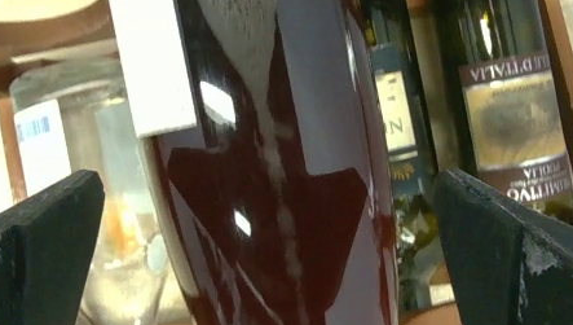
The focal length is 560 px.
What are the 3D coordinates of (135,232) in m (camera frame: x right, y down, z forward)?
(-0.117, 0.053, 0.434)

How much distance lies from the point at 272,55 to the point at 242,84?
0.42 inches

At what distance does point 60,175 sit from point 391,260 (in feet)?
0.826

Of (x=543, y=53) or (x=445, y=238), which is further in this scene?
(x=543, y=53)

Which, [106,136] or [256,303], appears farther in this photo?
[106,136]

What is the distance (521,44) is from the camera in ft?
1.256

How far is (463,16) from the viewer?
393 millimetres

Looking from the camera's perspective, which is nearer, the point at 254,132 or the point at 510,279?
the point at 510,279

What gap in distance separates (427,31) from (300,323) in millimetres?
331

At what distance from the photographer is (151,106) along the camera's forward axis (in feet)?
0.493

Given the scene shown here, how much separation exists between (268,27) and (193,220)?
0.184ft

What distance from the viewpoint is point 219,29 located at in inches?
5.46

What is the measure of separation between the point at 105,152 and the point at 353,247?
12.24 inches

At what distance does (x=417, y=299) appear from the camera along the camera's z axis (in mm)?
406

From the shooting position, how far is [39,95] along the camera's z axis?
0.353 metres

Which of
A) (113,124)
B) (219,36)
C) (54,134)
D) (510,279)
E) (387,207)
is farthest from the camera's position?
(113,124)

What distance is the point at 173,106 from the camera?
5.71 inches

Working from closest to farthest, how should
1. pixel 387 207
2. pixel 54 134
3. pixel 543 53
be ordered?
pixel 387 207 < pixel 54 134 < pixel 543 53

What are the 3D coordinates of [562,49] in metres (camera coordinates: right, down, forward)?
(0.211, -0.087, 0.428)

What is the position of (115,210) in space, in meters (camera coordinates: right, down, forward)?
(-0.131, 0.036, 0.430)

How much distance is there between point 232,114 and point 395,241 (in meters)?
0.065

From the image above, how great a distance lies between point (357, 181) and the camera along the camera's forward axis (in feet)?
0.498

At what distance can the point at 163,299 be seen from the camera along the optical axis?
1.415 ft
